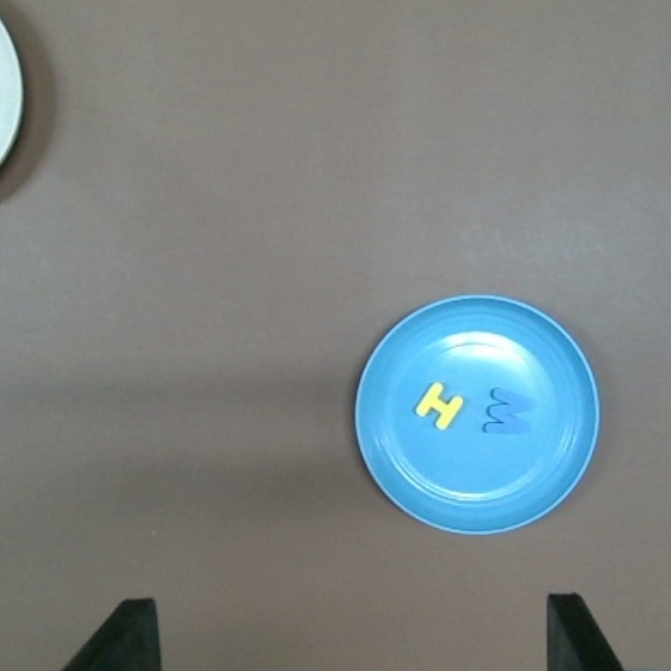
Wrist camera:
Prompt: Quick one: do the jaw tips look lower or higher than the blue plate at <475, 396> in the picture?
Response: Lower

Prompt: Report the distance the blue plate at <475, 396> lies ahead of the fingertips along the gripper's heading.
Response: About 15.4 inches

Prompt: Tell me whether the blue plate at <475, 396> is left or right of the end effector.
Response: Right

